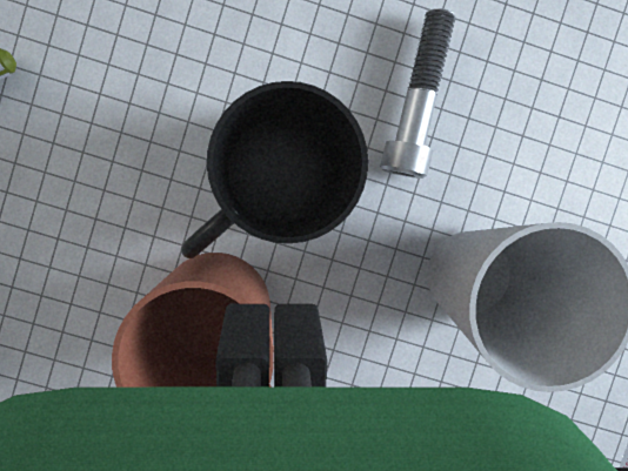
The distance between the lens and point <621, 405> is 362 mm.
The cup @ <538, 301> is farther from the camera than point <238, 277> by 55 mm.
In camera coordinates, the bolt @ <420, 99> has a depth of 299 mm.
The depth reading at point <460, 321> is 263 mm.
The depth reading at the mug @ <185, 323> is 317 mm.
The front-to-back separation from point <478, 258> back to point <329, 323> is 83 mm.
